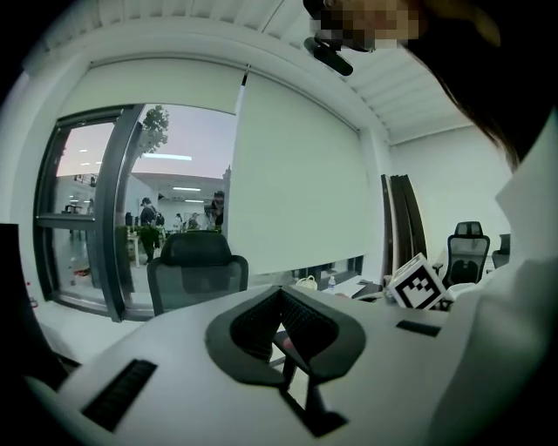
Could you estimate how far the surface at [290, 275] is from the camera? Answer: 1366 mm
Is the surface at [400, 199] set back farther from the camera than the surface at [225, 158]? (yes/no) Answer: yes
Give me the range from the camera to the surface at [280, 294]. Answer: 102 mm
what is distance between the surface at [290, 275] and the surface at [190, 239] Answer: 1084 mm
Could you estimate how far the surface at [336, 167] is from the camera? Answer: 1307 mm
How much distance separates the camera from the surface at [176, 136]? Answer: 659 mm
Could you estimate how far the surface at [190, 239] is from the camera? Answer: 606 mm
